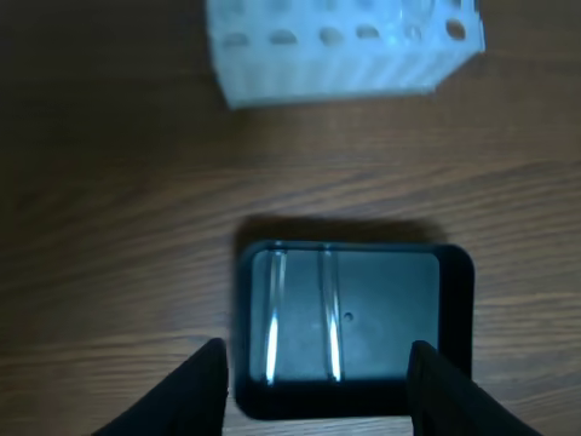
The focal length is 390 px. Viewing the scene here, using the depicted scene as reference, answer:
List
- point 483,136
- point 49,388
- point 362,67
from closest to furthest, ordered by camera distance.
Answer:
point 362,67 → point 49,388 → point 483,136

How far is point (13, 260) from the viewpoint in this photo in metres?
0.322

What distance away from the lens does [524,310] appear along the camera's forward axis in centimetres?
34.3

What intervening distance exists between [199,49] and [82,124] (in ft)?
0.373

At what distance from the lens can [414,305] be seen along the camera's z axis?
33.3 centimetres

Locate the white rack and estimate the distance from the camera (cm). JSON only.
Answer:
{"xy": [335, 67], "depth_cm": 28.8}

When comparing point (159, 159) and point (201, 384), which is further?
point (159, 159)

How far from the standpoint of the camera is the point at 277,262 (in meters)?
0.328

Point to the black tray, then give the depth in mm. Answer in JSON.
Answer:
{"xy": [458, 317], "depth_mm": 312}

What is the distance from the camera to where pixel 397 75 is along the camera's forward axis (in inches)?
12.28

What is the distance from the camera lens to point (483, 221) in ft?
1.131

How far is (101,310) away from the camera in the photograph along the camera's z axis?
32.4cm

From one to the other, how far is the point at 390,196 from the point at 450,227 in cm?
6.2

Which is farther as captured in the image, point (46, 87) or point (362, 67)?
point (46, 87)

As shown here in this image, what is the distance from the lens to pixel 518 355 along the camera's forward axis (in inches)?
13.42

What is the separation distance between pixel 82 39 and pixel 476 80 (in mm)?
343

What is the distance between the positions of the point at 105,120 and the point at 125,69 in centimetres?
4.5

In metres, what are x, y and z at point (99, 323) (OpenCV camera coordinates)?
(-0.153, 0.085, 0.324)

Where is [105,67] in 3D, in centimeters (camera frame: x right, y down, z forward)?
(-15.2, -12.4, 33.2)
